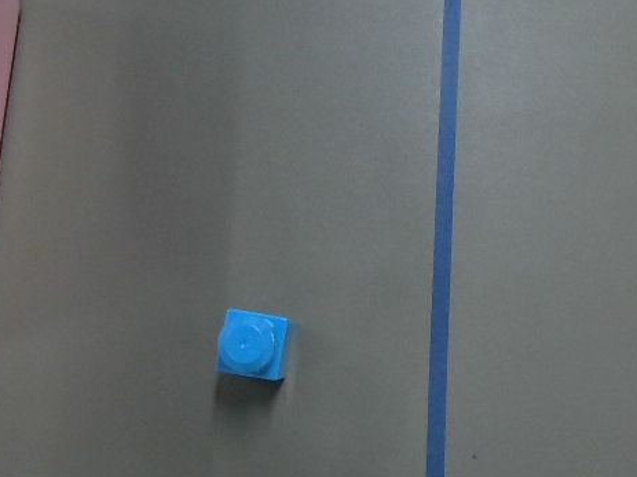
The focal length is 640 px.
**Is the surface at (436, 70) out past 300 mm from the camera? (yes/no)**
yes

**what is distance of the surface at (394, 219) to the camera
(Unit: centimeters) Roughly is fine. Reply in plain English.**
From where the picture was taken, the surface at (394, 219) is about 36 cm away.

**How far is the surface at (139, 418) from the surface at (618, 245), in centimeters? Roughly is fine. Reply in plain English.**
The estimated distance from the surface at (618, 245) to the surface at (139, 418) is 28 cm.

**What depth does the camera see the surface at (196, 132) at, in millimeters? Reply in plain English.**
The estimated depth of the surface at (196, 132) from the camera is 378 mm.

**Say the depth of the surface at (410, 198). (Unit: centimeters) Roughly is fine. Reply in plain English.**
The distance from the camera to the surface at (410, 198) is 36 cm.

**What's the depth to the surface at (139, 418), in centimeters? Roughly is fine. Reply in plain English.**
The surface at (139, 418) is at a depth of 35 cm.

